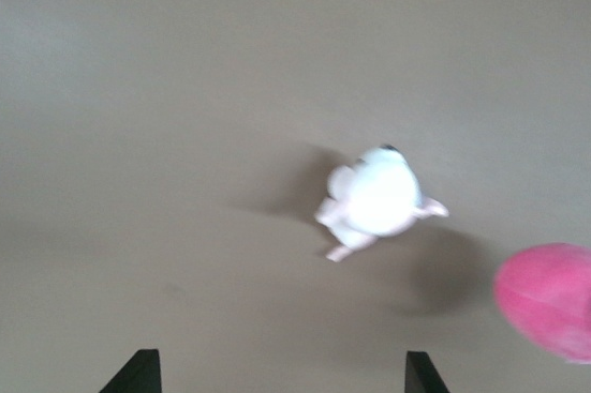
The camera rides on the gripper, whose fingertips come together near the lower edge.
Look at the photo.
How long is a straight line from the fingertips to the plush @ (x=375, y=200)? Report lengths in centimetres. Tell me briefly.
35.7 cm from the fingertips.

